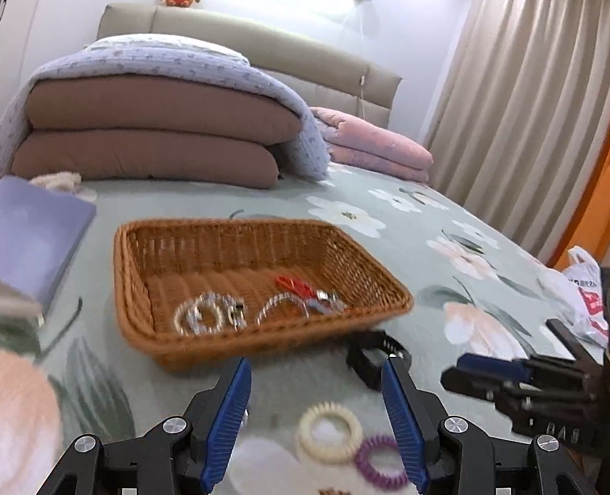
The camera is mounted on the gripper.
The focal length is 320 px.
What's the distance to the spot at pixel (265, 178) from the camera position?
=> about 73.1cm
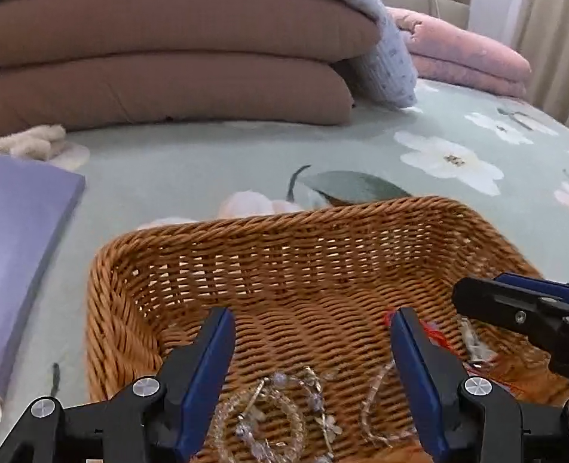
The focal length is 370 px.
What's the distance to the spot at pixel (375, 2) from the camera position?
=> about 51.8cm
